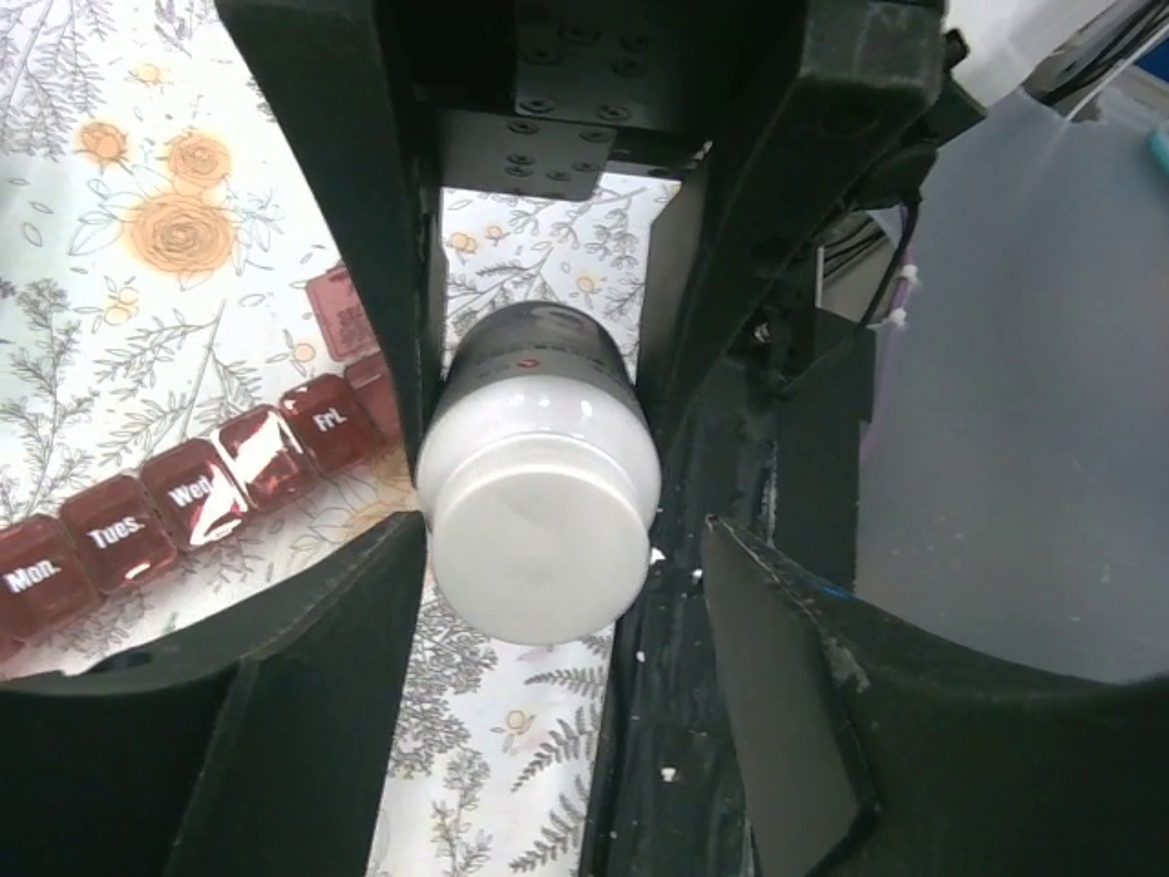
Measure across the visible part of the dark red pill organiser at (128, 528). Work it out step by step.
Physical size ≈ 3.9 cm
Edge pixels: (163, 454), (210, 543)
Apparent size = √((210 - 163)² + (543 - 454)²) = 101 px
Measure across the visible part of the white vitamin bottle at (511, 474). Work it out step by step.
Physical size ≈ 4.9 cm
Edge pixels: (417, 474), (660, 474)
Apparent size = 660 - 417 = 243 px
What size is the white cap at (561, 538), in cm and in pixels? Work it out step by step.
Physical size ≈ 3.8 cm
Edge pixels: (431, 538), (647, 538)
Apparent size = 647 - 431 = 216 px
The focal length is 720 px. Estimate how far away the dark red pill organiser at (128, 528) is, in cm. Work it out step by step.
Depth = focal length × physical size / apparent size = 720 × 3.9 / 101 = 27.8 cm
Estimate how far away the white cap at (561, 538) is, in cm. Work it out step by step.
Depth = focal length × physical size / apparent size = 720 × 3.8 / 216 = 12.7 cm
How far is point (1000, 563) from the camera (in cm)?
41.9
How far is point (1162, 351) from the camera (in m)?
0.531
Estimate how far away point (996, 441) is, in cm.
44.8
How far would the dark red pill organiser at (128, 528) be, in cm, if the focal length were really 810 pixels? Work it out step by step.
Depth = focal length × physical size / apparent size = 810 × 3.9 / 101 = 31.3 cm
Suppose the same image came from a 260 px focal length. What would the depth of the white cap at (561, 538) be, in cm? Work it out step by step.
Depth = focal length × physical size / apparent size = 260 × 3.8 / 216 = 4.6 cm
